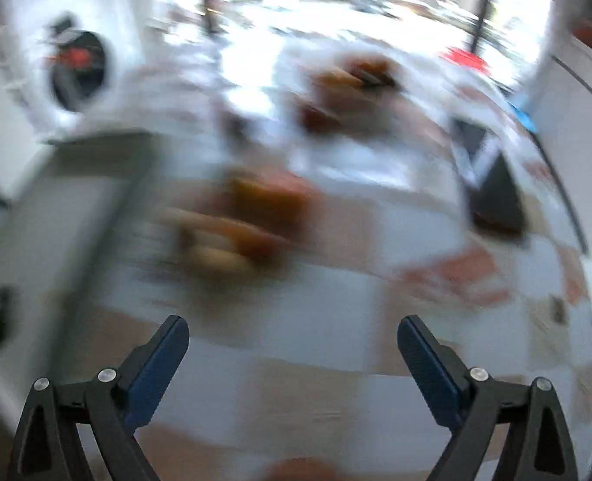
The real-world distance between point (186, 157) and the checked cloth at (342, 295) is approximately 20.2 cm.
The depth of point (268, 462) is 11.6 cm.
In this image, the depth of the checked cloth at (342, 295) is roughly 17.1 cm.
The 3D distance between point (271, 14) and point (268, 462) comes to 332.9 cm.
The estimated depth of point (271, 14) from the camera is 216.1 cm.
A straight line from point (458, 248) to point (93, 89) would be 174.4 cm long.
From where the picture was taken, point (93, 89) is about 100.6 cm away.
